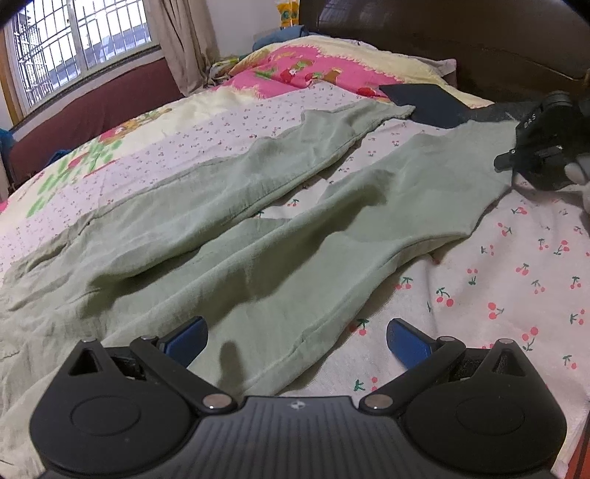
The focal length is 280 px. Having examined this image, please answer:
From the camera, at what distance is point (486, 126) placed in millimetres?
294

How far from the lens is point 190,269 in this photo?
21.0cm

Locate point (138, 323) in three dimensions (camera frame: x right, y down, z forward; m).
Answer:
(-0.101, 0.044, 0.150)

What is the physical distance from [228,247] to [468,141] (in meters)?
0.342

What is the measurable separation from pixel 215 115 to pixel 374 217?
54.7 centimetres

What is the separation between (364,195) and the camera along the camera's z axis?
0.246 meters

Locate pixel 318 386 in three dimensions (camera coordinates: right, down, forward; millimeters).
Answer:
(12, 75, 143)

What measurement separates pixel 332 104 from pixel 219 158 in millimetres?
298

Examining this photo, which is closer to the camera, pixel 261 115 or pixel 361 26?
pixel 261 115

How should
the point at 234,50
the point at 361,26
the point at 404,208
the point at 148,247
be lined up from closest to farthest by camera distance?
the point at 148,247 < the point at 404,208 < the point at 361,26 < the point at 234,50

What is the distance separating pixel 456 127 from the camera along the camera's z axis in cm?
37.1

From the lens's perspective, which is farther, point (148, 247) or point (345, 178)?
point (345, 178)

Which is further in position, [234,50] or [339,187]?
[234,50]

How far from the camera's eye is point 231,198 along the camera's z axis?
0.254 meters

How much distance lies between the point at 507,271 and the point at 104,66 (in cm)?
250.1

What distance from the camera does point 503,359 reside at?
73mm

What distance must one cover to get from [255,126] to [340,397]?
1.732 ft

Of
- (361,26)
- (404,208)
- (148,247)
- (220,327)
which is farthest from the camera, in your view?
(361,26)

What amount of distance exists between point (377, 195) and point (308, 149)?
0.439 ft

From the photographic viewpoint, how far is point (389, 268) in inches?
6.23

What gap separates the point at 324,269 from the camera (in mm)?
200

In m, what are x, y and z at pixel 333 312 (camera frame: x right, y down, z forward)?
(0.021, 0.033, 0.152)

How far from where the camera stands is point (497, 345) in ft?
0.252
